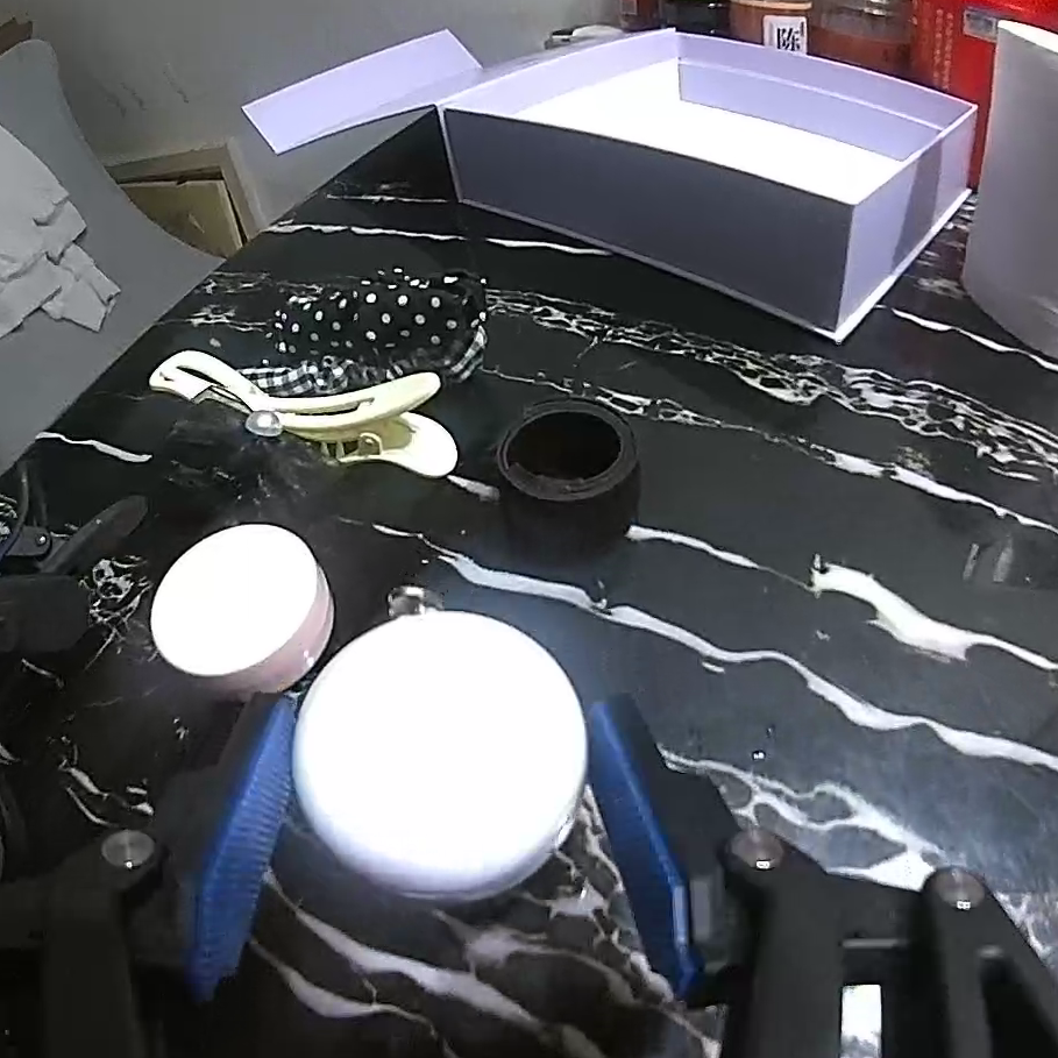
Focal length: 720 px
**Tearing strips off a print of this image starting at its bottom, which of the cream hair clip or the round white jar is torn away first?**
the round white jar

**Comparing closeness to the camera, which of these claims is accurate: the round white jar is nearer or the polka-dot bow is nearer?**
the round white jar is nearer

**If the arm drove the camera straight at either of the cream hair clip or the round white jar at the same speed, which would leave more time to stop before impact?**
the cream hair clip

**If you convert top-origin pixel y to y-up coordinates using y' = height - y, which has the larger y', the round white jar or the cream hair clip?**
the cream hair clip

